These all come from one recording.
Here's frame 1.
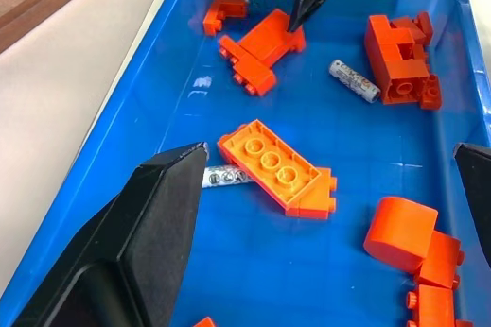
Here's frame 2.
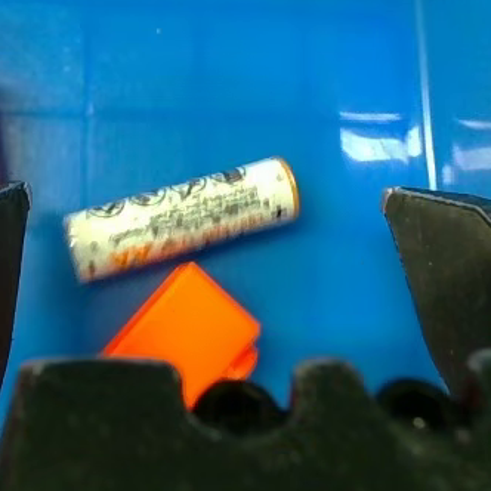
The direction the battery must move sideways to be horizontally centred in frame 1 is left.
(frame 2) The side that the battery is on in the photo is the left.
